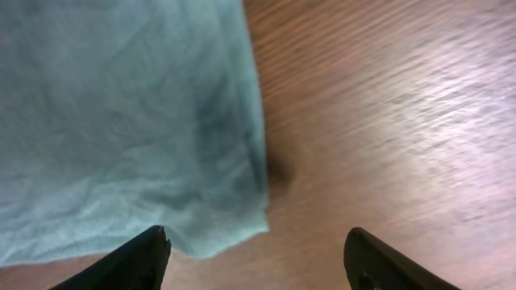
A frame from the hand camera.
The gripper should point straight at the navy cloth garment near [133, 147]. How far must it move in each in-plane direction? 5.3cm left / 2.3cm up
would 7cm of forward travel leave the gripper short of the navy cloth garment nope
